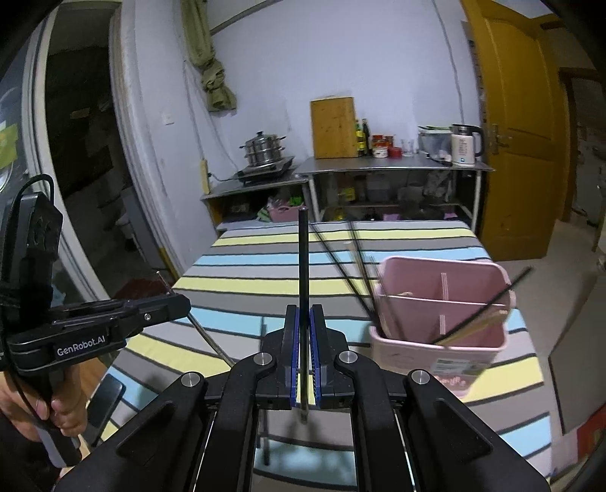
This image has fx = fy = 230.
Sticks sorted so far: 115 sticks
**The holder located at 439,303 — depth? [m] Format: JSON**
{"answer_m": 0.20}

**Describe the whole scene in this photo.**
A gripper reaches over a table with a striped cloth in yellow, blue, grey and white, where a pink plastic container holds some long thin sticks. Behind it, a pot, a wooden board, bottles and a kettle sit on counters against a pale wall. An open wooden door is on the right, and a hand is visible at the lower left.

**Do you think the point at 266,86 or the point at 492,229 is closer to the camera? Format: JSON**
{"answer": "point at 492,229"}

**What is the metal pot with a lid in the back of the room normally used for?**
It is normally used for cooking food, such as boiling or steaming it.

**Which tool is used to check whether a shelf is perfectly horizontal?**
A spirit level

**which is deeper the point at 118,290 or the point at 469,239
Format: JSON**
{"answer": "point at 118,290"}

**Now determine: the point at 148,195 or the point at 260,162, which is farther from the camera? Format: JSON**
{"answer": "point at 260,162"}

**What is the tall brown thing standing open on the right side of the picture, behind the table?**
It is a wooden door.

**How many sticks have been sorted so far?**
115 sticks

